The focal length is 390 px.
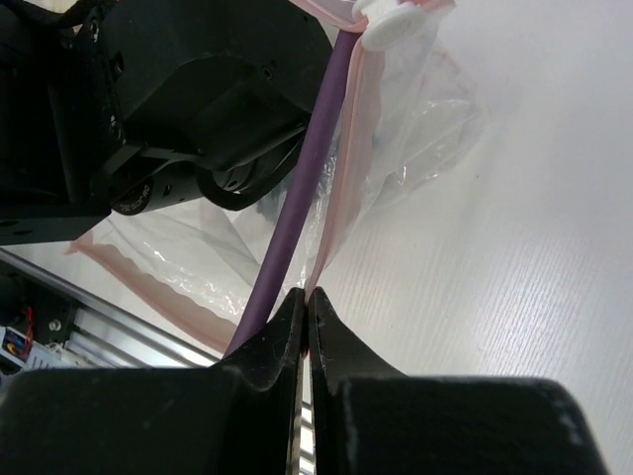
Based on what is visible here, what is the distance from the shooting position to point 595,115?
304 mm

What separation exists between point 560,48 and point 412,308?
0.810ft

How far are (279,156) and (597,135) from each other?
0.864ft

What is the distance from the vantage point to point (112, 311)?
0.458 metres

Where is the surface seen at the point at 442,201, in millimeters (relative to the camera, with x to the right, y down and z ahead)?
(111, -35, 341)

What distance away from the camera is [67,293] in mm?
479

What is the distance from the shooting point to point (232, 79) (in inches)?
4.75

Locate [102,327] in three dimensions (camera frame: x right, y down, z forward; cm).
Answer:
(-25.8, 10.4, 46.2)

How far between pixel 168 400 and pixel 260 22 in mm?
118

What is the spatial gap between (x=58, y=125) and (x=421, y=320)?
0.303 metres

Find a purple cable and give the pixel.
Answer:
(305, 178)

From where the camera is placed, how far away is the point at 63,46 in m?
0.144

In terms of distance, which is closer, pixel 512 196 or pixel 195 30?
pixel 195 30

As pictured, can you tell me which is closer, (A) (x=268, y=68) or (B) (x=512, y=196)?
(A) (x=268, y=68)

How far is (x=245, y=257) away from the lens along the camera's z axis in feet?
1.301

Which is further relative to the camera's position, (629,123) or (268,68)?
(629,123)

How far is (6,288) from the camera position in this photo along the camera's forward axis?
18.51 inches

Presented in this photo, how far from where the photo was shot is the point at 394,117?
1.133 feet
